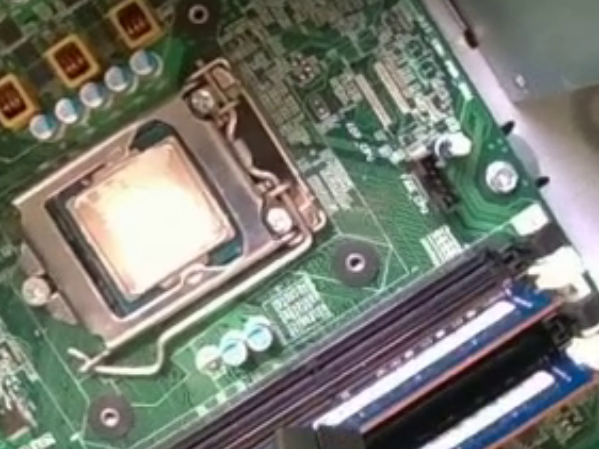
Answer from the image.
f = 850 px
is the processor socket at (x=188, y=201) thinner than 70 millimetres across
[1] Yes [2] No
[1] Yes
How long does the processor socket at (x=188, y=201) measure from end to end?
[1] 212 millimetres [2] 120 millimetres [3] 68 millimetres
[3] 68 millimetres
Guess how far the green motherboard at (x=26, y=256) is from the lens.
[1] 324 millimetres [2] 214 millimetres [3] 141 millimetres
[2] 214 millimetres
